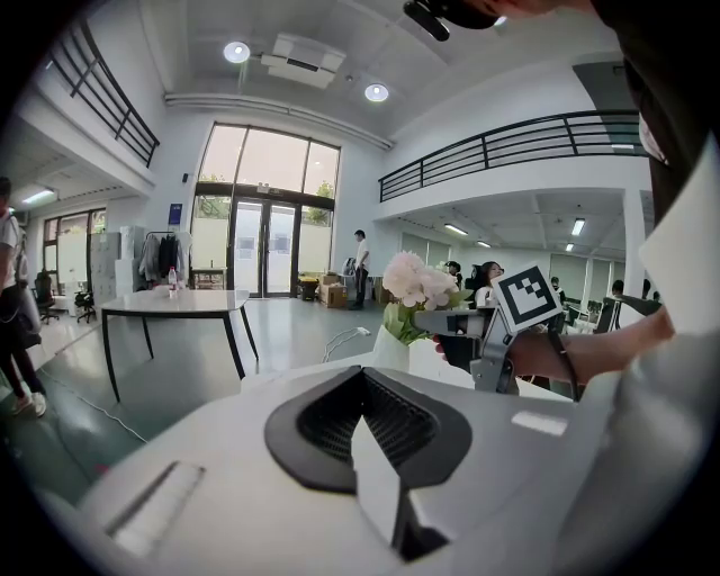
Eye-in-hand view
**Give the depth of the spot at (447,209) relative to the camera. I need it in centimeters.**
approx. 382.1 centimeters

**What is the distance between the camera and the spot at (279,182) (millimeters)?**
approx. 3769 millimeters

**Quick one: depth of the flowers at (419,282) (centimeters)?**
approx. 22.2 centimeters

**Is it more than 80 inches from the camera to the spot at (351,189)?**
yes

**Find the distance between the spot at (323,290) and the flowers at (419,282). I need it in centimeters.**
approx. 406.9 centimeters

